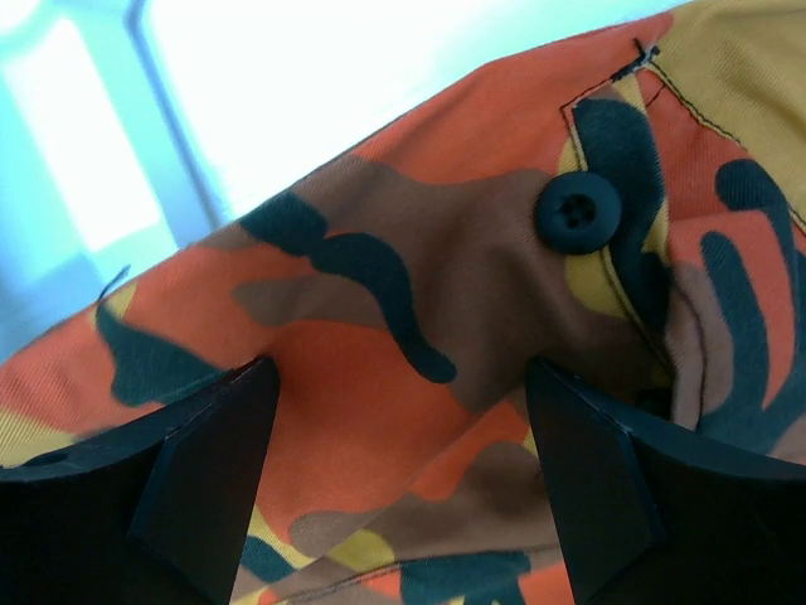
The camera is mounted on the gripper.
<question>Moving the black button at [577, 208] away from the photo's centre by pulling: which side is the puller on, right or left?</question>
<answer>right</answer>
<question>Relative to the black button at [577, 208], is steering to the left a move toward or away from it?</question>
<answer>away from</answer>
